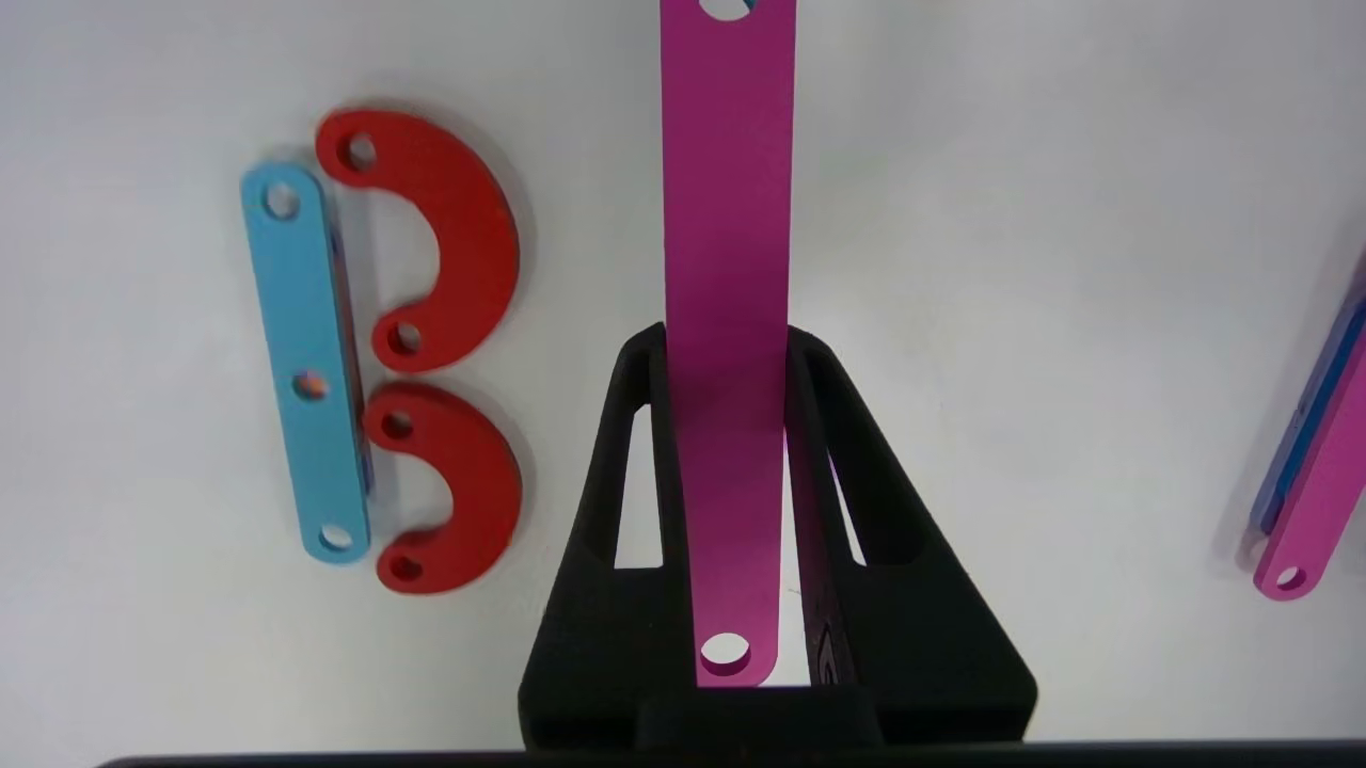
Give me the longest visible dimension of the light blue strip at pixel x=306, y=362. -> 12.0 cm.
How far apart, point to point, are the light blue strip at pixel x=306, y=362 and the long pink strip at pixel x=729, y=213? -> Approximately 13.8 cm.
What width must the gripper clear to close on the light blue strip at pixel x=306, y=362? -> The light blue strip at pixel x=306, y=362: about 2.2 cm.
